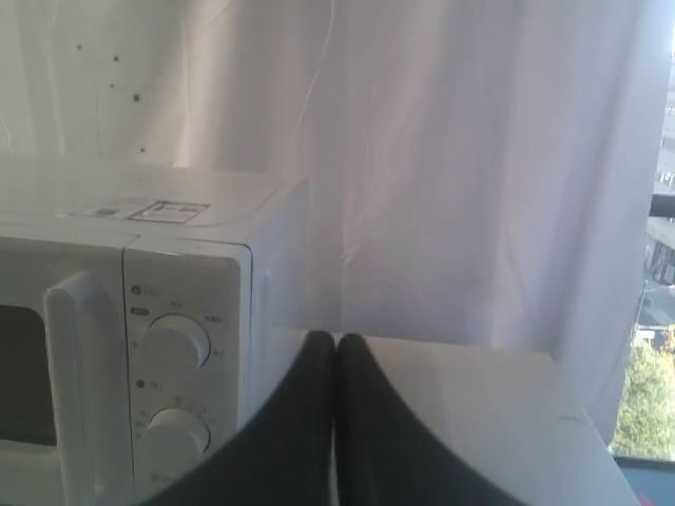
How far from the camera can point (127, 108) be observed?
2.351 feet

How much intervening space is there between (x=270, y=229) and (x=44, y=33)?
0.509 m

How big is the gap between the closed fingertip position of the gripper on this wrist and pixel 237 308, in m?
0.240

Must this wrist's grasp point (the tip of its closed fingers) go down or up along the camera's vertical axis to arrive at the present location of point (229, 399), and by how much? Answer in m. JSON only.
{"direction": "down", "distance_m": 0.090}

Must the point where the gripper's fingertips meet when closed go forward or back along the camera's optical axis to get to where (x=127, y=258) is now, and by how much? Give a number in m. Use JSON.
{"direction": "forward", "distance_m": 0.229}

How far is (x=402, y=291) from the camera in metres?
0.755

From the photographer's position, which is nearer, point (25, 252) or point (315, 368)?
point (315, 368)

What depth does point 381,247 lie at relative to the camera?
734 millimetres

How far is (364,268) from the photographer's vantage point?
2.468ft

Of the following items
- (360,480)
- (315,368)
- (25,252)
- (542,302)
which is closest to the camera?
(360,480)

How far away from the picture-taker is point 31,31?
0.703 metres

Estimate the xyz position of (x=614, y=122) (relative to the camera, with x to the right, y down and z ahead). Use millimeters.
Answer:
(322, -124, 607)

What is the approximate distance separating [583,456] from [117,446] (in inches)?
18.04

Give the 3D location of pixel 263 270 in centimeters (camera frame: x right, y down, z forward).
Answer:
(-5.6, 3.2, 40.3)

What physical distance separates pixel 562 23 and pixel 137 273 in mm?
531

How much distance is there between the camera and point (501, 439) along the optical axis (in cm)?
57.8

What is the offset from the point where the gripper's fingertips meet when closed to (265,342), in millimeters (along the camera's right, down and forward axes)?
(-58, 61, 311)

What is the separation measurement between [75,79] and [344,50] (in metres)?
0.372

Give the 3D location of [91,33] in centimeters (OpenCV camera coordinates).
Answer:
(-32.2, -25.9, 69.0)

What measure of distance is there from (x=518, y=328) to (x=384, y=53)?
1.376 feet

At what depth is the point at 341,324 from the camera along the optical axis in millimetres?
788

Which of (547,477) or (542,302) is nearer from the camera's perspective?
(547,477)

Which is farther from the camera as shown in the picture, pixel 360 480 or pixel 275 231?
pixel 275 231

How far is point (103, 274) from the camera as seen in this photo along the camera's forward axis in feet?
1.165

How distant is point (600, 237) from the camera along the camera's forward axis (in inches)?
25.41

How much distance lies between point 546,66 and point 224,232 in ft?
1.462

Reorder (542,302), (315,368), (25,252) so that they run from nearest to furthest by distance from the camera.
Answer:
(315,368)
(25,252)
(542,302)
